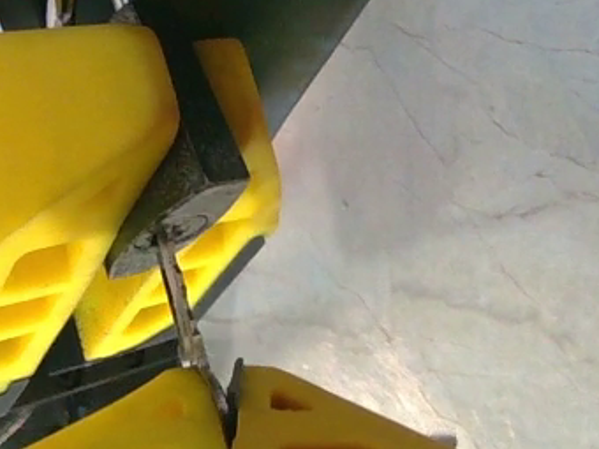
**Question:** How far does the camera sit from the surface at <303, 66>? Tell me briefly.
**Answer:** I'd estimate 10.9 cm.

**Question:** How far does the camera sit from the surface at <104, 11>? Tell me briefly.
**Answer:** I'd estimate 11.2 cm.

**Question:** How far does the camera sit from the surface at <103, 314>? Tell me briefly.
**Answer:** I'd estimate 11.8 cm.

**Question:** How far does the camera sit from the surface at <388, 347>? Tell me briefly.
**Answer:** I'd estimate 25.1 cm.

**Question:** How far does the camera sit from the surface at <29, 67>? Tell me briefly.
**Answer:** I'd estimate 8.0 cm.

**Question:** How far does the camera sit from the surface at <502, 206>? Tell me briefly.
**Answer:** I'd estimate 19.7 cm.

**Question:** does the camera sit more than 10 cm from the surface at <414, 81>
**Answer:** yes

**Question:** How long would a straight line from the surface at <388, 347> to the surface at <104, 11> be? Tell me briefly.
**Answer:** About 17.2 cm.

